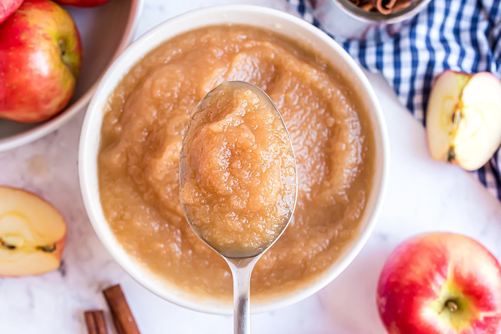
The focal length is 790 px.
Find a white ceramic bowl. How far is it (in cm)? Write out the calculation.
Position in the image: (186, 25)
Edges: (93, 223), (359, 67)
Size in pixels = √((359 - 93)² + (223 - 67)²) = 308 px
True size ≈ 16.4 cm
Distance from the camera = focal length · true size / size in pixels = 790 · 16.4 / 308 = 42.1 cm
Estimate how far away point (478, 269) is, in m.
0.45
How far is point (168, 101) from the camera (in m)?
0.42
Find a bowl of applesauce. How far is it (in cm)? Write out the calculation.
Position in the image: (156, 142)
Edges: (81, 175), (386, 135)
Size in pixels = √((386 - 81)² + (175 - 135)²) = 308 px
True size ≈ 16.6 cm
Distance from the camera = focal length · true size / size in pixels = 790 · 16.6 / 308 = 42.6 cm
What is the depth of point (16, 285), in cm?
47.6
